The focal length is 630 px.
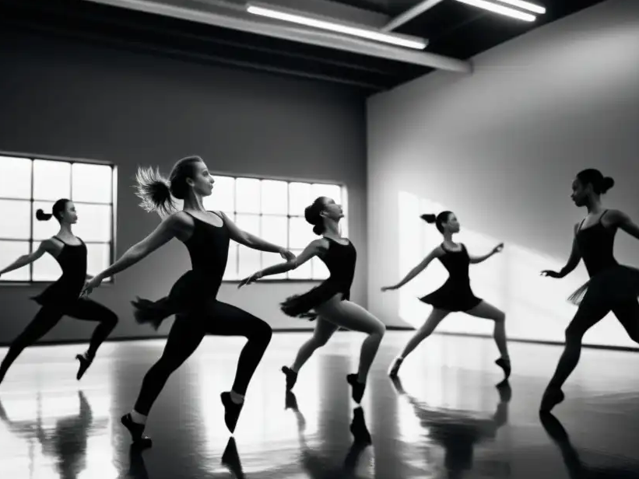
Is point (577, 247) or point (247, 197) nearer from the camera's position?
point (577, 247)

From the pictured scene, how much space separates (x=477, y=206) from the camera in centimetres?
1002

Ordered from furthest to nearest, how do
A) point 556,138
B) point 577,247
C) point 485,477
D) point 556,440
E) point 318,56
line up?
1. point 318,56
2. point 556,138
3. point 577,247
4. point 556,440
5. point 485,477

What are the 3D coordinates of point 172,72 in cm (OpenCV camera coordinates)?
(-240, -272, 1046)

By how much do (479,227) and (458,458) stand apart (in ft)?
25.3

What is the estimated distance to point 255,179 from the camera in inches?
441

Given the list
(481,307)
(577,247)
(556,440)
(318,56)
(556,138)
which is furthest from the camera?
(318,56)

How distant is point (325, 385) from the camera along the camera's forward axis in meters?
4.78

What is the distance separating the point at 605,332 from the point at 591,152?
2371 millimetres

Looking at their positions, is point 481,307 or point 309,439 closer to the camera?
point 309,439

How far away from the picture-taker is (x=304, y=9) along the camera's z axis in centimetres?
885

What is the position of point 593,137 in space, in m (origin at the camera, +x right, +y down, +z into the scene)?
(3.62, -1.35, 8.36)

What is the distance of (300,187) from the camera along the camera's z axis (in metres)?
11.8

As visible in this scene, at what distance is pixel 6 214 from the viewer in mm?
9211

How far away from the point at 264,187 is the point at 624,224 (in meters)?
8.33

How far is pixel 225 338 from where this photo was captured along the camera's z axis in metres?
10.1

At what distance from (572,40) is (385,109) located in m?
4.09

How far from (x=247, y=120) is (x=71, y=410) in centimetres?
793

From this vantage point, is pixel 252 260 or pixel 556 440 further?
pixel 252 260

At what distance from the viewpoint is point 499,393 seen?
435 centimetres

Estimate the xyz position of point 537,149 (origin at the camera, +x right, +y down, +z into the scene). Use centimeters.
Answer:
(315, -130, 916)

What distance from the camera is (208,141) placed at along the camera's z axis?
10.7 m

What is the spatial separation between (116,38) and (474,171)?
5.87m
